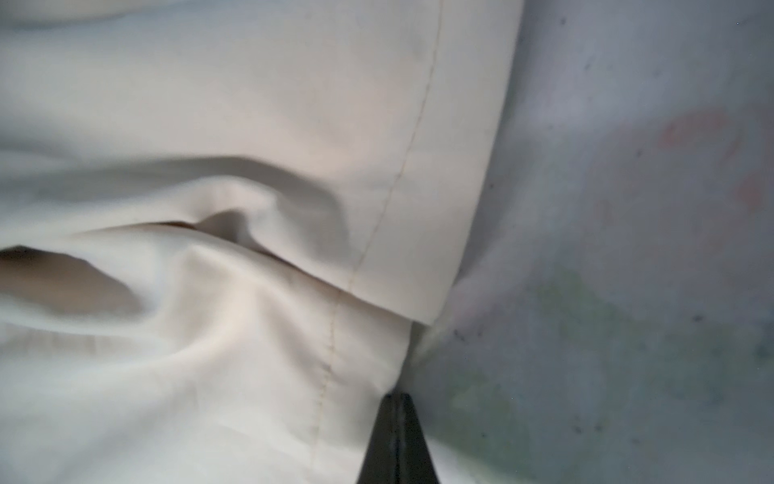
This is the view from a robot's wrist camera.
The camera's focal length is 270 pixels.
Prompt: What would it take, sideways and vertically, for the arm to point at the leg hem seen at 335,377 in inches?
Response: left 0.7 inches and up 0.3 inches

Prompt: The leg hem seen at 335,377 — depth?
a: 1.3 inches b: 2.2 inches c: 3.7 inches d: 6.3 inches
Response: c

